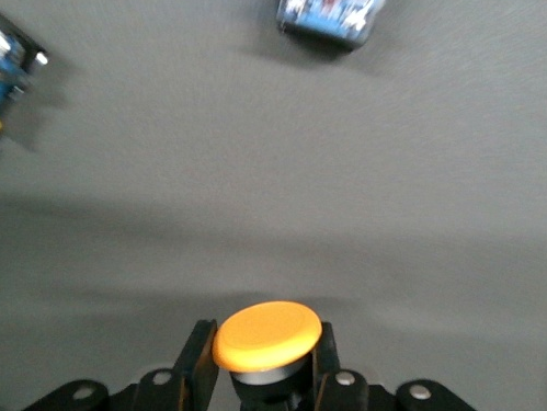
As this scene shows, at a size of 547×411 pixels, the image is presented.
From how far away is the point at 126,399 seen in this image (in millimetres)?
117

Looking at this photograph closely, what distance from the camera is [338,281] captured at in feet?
0.640

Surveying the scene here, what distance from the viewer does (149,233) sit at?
190 millimetres

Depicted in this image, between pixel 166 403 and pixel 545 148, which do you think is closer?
pixel 166 403

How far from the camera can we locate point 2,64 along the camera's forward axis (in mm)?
153

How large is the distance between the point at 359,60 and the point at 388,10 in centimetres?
2.3

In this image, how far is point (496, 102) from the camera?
178mm

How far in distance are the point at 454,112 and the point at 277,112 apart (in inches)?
2.98

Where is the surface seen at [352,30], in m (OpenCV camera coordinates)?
(0.028, -0.062, 0.148)

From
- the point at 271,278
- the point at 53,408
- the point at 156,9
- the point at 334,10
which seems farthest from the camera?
the point at 271,278

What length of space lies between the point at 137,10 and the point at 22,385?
0.182 m

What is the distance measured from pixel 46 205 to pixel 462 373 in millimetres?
210

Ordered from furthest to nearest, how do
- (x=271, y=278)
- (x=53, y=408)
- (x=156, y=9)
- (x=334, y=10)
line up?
(x=271, y=278) → (x=156, y=9) → (x=334, y=10) → (x=53, y=408)

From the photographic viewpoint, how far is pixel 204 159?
184mm

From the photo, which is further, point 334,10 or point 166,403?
point 334,10

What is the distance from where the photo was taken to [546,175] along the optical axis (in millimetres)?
185

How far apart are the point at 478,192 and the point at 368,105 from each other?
6.3cm

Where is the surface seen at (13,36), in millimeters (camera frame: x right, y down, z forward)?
(-95, -62, 156)

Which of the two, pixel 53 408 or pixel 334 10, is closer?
pixel 53 408

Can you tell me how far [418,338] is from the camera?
0.201m

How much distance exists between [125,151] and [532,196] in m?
0.181

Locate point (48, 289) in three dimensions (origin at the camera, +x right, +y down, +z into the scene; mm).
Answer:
(-103, 39, 196)

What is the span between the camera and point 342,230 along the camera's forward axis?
0.190 m
